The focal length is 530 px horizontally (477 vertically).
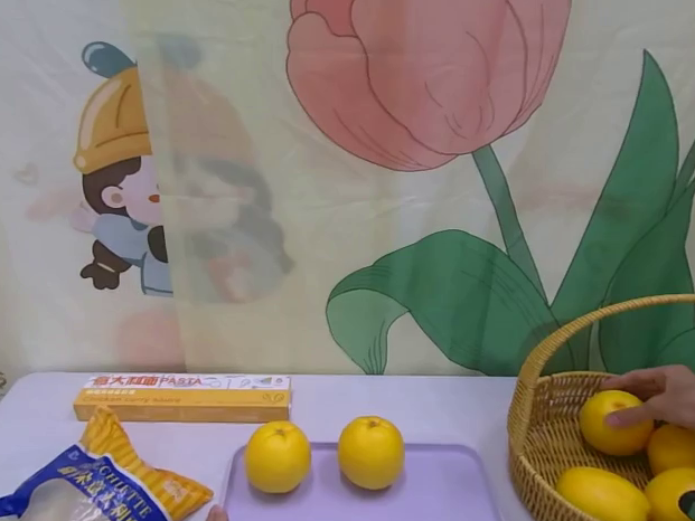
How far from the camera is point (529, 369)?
0.529 m

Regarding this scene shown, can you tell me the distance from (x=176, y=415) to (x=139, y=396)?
0.056 m

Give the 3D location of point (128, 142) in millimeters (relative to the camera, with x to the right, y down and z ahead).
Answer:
(-256, -153, 604)

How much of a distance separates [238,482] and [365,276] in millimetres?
319

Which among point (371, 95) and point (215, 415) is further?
point (215, 415)

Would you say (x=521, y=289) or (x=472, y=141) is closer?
(x=472, y=141)

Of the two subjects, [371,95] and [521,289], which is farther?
[521,289]

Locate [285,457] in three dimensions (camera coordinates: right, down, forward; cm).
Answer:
(-6.7, 23.5, 55.8)

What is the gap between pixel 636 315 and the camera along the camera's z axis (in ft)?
2.486

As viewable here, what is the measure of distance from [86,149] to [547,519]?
675 millimetres

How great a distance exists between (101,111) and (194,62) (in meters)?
0.130

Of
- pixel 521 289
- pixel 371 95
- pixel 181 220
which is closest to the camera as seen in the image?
pixel 371 95

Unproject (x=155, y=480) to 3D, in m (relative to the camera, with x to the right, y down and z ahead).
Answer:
(-0.203, 0.259, 0.543)

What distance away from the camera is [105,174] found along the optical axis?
2.041 ft

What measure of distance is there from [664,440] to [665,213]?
0.294 metres

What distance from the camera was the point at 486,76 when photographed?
0.581 meters

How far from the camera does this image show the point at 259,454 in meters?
0.561

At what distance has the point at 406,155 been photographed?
61.1 centimetres

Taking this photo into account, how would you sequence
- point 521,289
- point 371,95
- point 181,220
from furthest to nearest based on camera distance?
1. point 521,289
2. point 181,220
3. point 371,95

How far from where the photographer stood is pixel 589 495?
20.38 inches

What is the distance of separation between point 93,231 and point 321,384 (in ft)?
1.271

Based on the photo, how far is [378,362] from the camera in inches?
31.05

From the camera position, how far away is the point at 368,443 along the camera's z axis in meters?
0.571
